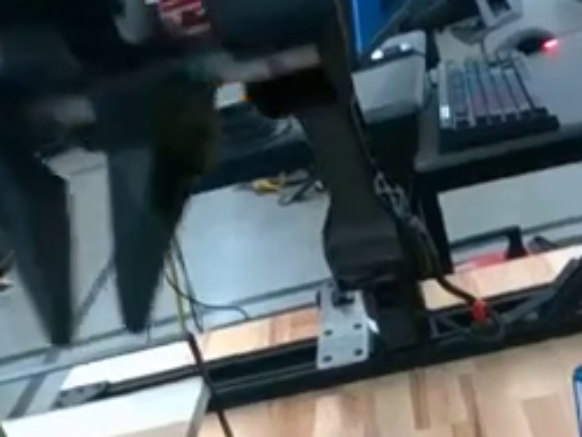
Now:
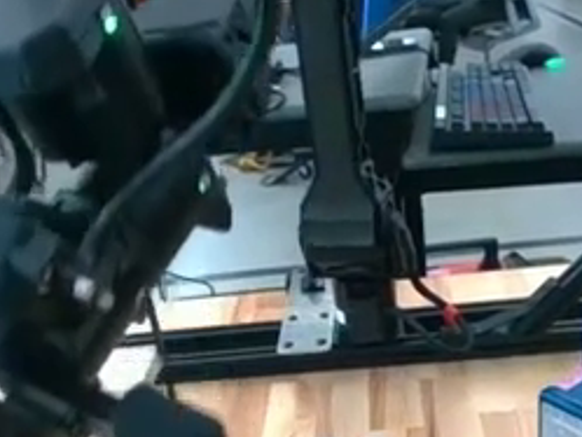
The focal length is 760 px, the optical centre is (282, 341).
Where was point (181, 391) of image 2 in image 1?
[231, 416]
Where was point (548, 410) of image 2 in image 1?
out of view
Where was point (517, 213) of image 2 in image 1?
[534, 198]
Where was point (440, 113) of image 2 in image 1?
[444, 113]
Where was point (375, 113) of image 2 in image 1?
[378, 124]
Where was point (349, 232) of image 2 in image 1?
[374, 250]
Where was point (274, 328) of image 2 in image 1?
[311, 344]
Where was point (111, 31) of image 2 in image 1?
moved
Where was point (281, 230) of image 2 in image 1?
[305, 247]
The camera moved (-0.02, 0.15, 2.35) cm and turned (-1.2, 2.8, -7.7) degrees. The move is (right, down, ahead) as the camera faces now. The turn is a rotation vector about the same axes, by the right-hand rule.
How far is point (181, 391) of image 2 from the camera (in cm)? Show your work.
In image 1: (231, 416)
Lens distortion: small
Corrected for the turn = (231, 416) rotated by (1.2, -2.8, 7.7) degrees = (185, 390)
Parallax in x = 185 − 181 = 4 px, too small to triangulate
Depth by eye ≈ 70.3 cm
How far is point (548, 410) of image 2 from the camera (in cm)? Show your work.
In image 1: out of view, so can't triangulate
Depth by eye ≈ 41.3 cm
